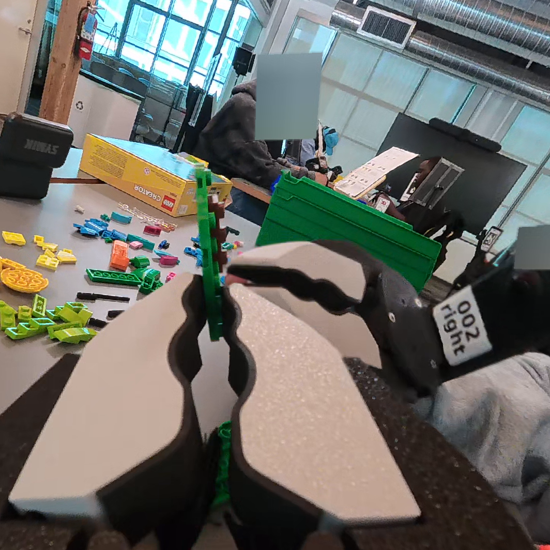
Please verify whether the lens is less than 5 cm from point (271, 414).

No

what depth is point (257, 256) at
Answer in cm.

19.1 cm

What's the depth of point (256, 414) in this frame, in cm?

7.8 cm

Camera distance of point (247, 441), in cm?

7.2 cm

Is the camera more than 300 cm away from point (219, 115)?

No

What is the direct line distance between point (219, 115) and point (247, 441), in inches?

90.8 in

